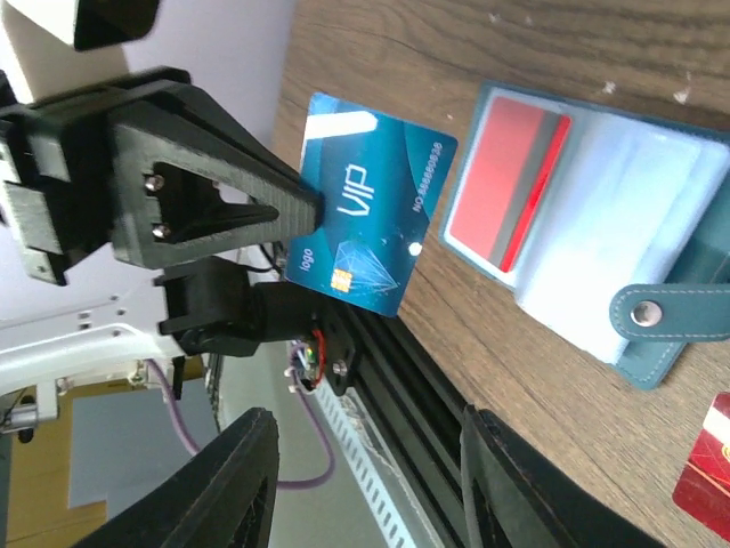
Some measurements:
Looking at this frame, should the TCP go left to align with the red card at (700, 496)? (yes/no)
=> no
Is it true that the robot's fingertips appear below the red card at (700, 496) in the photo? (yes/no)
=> No.
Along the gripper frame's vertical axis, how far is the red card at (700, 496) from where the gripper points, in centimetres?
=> It's 8.4 cm down in the gripper's frame.
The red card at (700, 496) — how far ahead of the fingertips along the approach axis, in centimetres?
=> About 5.3 cm.
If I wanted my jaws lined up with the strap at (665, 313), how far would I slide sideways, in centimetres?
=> Should be 10.7 cm to the right.
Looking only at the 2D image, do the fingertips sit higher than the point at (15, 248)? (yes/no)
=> No.
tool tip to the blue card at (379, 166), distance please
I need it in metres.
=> I'd put it at 0.097 m.
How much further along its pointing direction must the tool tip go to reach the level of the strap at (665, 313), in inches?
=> Looks like 2.7 in.
